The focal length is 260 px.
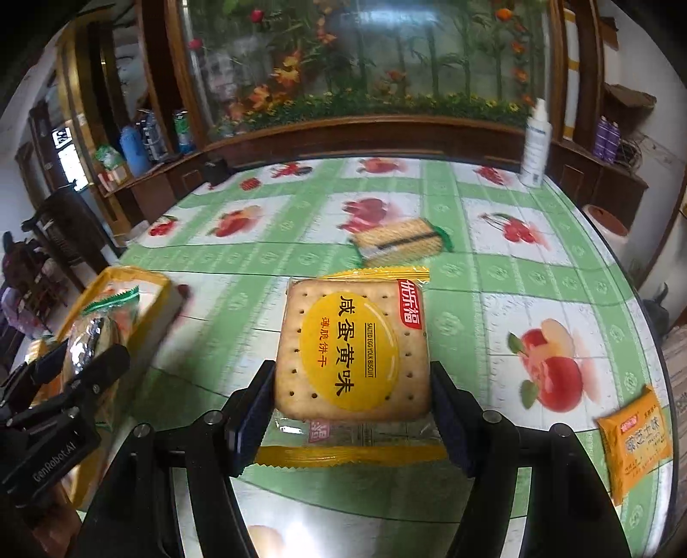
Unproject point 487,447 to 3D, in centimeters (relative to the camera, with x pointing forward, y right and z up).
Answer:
(5.9, 3.9, -4.3)

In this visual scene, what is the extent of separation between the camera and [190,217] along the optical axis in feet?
1.39

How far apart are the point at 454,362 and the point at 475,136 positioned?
3.685 ft

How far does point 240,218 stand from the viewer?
1.242ft

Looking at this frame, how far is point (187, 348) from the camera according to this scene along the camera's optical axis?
0.22 metres

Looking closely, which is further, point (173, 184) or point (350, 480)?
point (173, 184)

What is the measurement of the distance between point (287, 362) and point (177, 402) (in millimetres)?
157

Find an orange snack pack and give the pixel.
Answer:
(636,447)

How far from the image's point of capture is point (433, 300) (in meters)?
0.23

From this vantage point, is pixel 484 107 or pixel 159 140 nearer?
pixel 484 107

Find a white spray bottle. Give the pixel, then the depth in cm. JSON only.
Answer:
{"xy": [535, 146], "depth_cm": 31.6}

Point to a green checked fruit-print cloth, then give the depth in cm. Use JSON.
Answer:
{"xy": [472, 301], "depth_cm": 22.1}

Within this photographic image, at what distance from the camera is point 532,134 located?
30.7 cm

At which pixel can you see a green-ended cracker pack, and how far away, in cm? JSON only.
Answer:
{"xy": [402, 241], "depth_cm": 25.9}

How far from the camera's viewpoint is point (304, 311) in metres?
0.12

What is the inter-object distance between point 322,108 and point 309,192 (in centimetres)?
89.9

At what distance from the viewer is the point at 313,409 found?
9.5cm

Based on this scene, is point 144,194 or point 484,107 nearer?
point 484,107

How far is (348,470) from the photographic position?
14.0 cm

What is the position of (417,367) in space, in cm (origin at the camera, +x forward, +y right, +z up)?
(10.5, 2.8, -3.0)

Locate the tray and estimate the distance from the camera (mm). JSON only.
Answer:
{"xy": [125, 275], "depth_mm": 269}

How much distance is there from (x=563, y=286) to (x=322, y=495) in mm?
295
